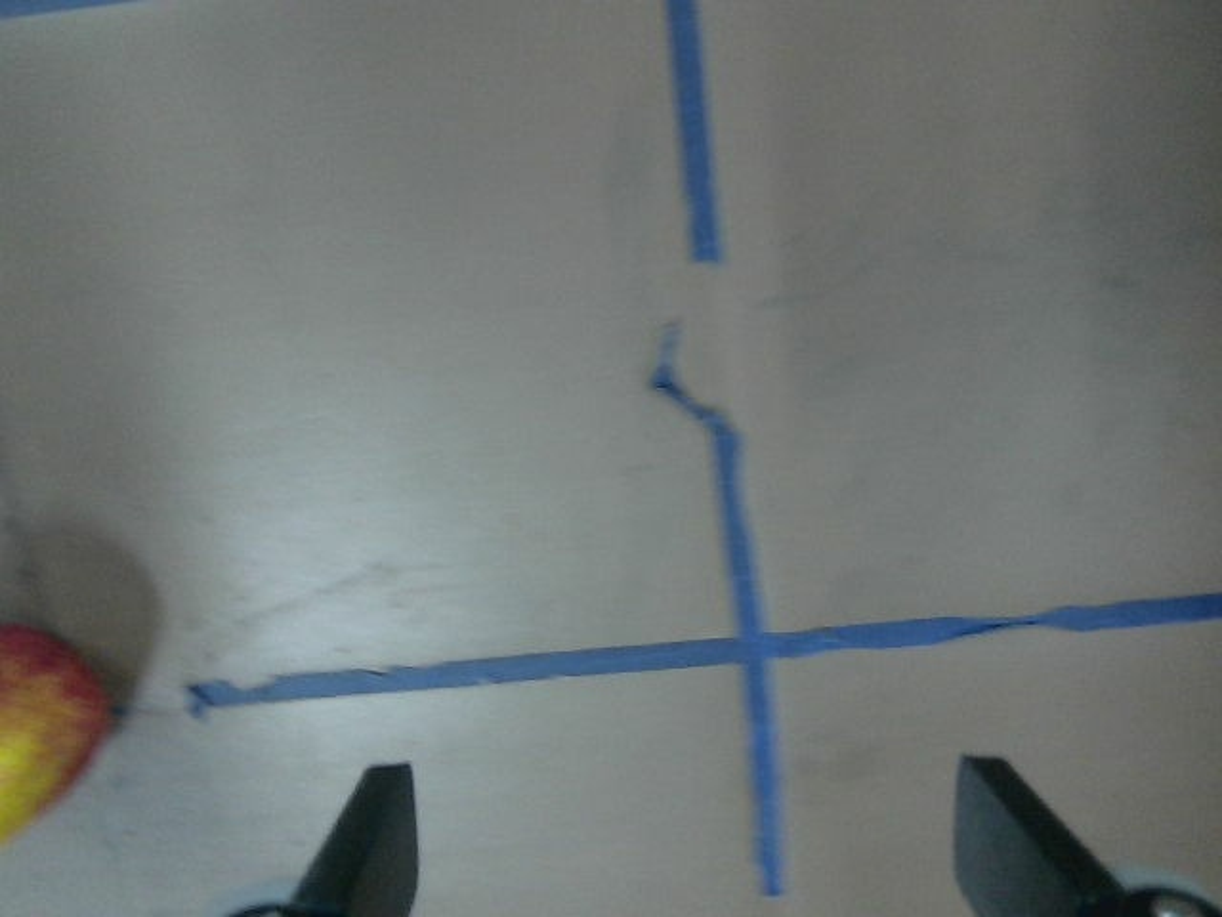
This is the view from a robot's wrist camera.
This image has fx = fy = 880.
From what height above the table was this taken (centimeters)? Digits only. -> 29.1
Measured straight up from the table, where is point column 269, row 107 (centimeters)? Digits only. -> 0.0
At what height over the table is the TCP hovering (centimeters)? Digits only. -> 14.8
